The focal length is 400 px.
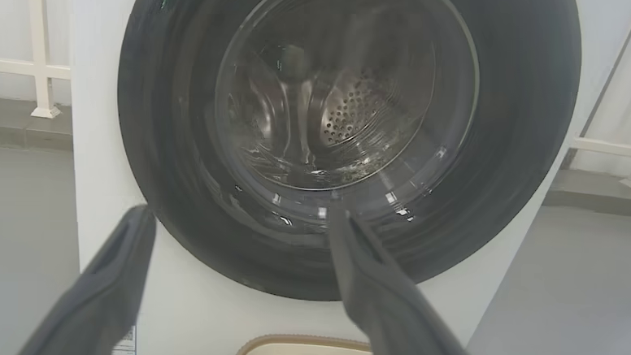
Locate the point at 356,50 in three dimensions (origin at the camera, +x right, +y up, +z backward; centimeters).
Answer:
(4.4, 13.7, -43.7)

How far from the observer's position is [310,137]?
48.7 centimetres

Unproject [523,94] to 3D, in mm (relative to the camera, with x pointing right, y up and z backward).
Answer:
(209, 86, -439)

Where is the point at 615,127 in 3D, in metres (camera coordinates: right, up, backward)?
(0.987, 0.172, -1.468)

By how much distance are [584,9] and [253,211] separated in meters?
0.404

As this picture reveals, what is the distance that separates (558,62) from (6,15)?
1.194 metres

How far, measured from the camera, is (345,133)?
49.5 cm

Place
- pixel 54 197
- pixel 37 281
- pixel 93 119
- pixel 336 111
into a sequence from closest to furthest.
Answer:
pixel 93 119 < pixel 336 111 < pixel 37 281 < pixel 54 197

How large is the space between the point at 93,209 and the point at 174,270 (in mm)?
123

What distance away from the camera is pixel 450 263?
51.7cm

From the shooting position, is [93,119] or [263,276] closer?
[93,119]

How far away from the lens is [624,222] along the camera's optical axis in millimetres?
1397

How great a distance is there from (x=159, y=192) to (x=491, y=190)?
0.362m

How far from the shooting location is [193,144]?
1.340 feet

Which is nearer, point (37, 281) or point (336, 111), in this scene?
point (336, 111)

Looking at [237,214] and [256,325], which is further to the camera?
[256,325]

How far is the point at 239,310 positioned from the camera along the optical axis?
1.774 feet

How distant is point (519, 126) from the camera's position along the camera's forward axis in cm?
45.5

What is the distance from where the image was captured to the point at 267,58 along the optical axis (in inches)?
16.42

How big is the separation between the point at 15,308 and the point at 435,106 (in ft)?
2.332

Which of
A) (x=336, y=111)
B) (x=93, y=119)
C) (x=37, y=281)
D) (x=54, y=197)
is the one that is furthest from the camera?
(x=54, y=197)

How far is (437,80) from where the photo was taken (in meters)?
0.459

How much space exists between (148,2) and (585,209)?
1555 millimetres
